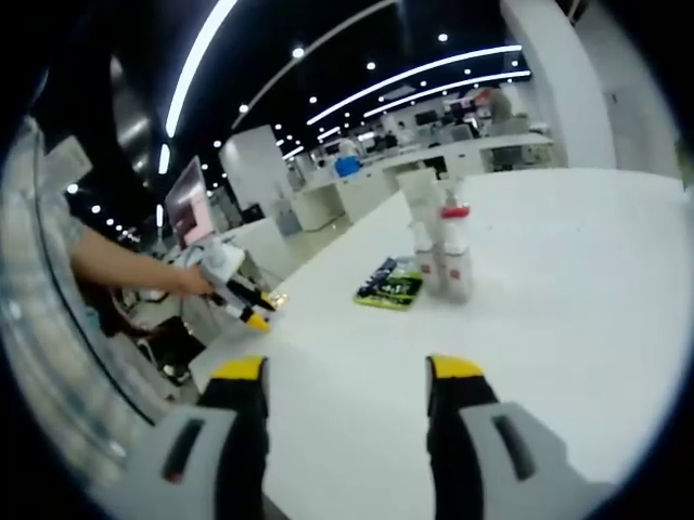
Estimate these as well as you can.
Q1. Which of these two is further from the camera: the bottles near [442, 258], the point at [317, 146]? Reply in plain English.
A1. My answer is the point at [317, 146].

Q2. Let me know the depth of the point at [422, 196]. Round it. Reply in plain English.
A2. It's roughly 0.30 m from the lens.

